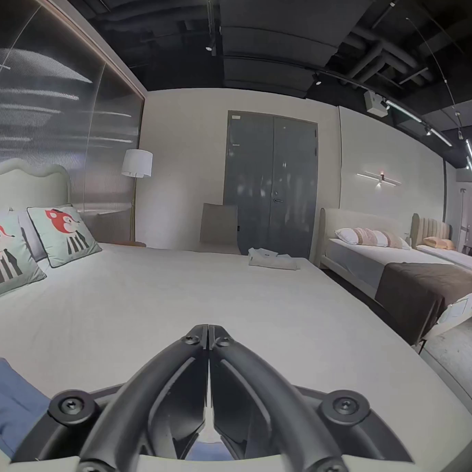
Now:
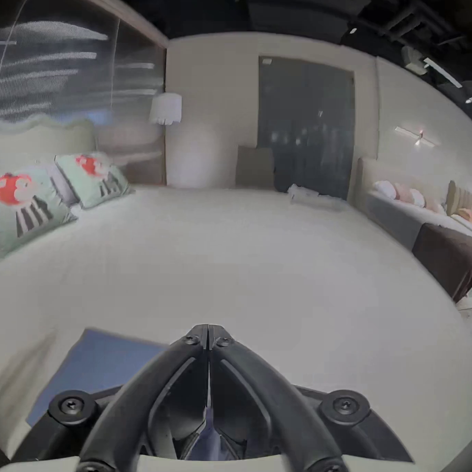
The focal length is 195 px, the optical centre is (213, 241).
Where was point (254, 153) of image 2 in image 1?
[219, 210]
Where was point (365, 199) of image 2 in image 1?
[329, 248]
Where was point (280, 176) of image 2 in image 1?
[244, 231]
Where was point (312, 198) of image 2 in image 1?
[270, 259]
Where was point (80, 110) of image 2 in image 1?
[56, 158]
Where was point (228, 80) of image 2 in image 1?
[198, 136]
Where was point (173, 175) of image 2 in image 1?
[141, 233]
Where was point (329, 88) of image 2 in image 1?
[293, 142]
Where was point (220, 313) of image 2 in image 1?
hidden
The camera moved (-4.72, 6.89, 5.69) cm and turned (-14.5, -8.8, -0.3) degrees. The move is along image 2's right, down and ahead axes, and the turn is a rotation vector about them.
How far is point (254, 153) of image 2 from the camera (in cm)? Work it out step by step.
In image 1: (219, 210)
Lens distortion: too large to triangulate
Depth by eye ~ 179.3 cm
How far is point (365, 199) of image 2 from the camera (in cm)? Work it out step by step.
In image 1: (329, 248)
Lens distortion: too large to triangulate
Depth by eye ~ 210.9 cm
